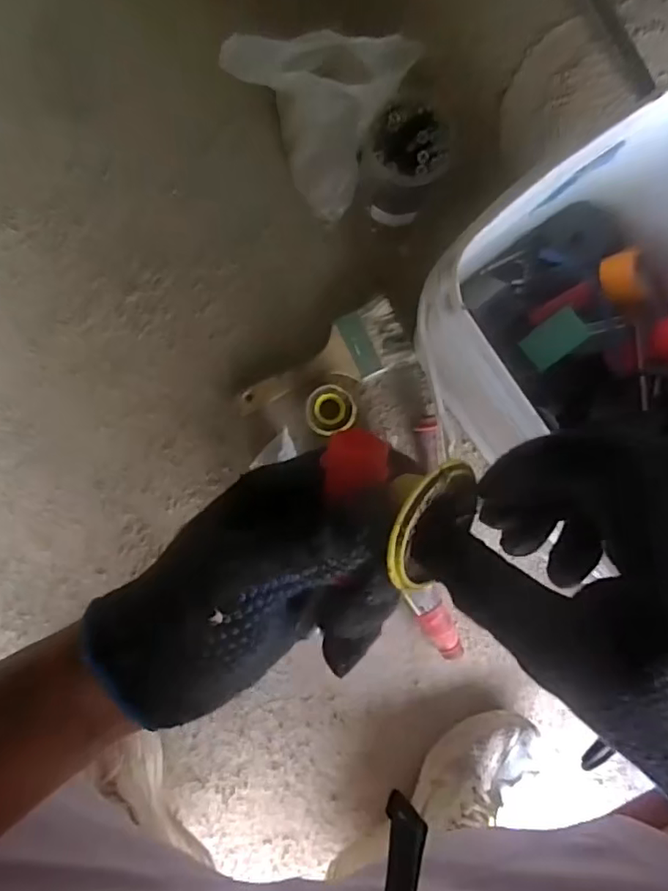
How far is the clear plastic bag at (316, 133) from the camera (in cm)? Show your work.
Opposite edges: (219, 53), (421, 53)
Actual size ≈ 18.7 cm
Apparent size = 421 - 219 = 202 px
Focal length ≈ 590 px
Distance = focal length · actual size / apparent size = 590 · 18.7 / 202 = 54.6 cm
